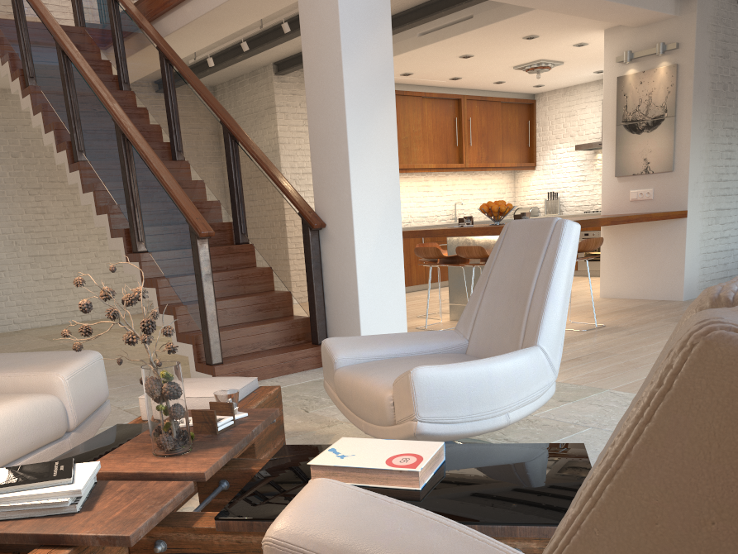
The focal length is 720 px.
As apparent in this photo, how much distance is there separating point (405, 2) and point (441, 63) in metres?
1.88

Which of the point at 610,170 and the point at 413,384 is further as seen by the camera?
the point at 610,170

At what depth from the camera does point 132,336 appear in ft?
6.95

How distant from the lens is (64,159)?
6.52m

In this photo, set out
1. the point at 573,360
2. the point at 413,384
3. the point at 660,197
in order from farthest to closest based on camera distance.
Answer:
the point at 660,197 > the point at 573,360 > the point at 413,384

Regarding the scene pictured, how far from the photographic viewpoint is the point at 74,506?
1705 mm

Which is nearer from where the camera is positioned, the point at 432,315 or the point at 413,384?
the point at 413,384

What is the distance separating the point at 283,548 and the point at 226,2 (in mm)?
5953

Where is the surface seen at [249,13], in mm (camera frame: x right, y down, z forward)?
(-1055, -2264, 6844)

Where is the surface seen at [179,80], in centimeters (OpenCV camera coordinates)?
(-166, -168, 670)

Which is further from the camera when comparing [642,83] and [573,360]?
[642,83]

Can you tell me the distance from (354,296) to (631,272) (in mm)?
4215

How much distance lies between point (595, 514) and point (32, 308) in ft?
32.6

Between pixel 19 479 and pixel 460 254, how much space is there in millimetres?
5102

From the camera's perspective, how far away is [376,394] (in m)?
2.73

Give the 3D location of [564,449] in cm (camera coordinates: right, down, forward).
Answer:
(58, 50, 209)

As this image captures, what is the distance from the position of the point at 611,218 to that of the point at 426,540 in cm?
605

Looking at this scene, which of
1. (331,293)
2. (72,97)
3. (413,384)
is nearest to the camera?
(413,384)

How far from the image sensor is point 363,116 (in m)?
5.15

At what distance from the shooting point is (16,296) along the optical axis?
9.13 m

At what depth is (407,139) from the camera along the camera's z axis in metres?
10.6

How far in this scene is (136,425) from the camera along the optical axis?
279cm

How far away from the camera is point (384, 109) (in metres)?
5.27
